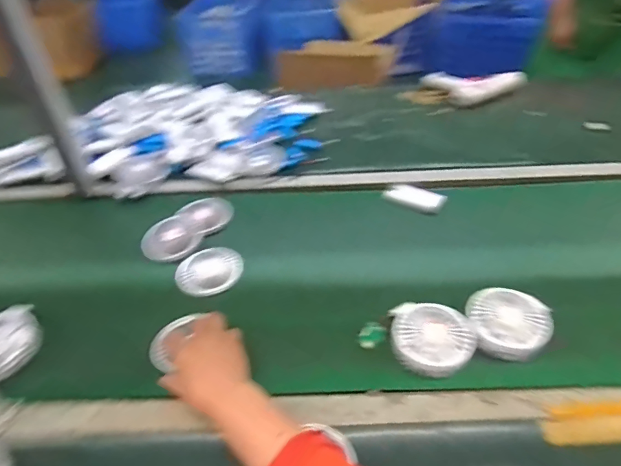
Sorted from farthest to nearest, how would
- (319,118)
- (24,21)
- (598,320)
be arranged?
(319,118) → (24,21) → (598,320)

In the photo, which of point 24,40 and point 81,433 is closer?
point 81,433

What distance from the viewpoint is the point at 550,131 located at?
3.047 ft

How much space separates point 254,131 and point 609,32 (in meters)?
1.371

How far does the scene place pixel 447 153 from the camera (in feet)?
2.939

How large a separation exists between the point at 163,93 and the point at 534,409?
959 mm

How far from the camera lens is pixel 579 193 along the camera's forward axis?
691 mm

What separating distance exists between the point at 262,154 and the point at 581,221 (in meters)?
0.559

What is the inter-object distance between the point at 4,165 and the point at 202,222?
477 mm

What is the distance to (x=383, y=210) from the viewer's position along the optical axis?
2.452 feet

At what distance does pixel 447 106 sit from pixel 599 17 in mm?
990

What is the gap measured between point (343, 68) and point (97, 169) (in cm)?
81.5

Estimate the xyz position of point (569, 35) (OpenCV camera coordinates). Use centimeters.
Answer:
(93.6, -71.4, 160.9)

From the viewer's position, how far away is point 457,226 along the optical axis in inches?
28.94

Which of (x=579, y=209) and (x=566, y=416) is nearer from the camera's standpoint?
(x=566, y=416)

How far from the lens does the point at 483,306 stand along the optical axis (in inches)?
21.75

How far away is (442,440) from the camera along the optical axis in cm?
45.5

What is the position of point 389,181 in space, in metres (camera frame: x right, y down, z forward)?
(0.147, -0.095, 0.825)

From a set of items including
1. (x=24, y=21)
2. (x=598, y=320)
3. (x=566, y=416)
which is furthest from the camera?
(x=24, y=21)

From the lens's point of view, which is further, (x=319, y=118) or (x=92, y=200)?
(x=319, y=118)

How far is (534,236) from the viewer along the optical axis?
2.286 feet

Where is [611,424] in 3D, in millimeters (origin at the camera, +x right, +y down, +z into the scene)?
(318, 202, 470)

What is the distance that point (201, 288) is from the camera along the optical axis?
64.7 centimetres
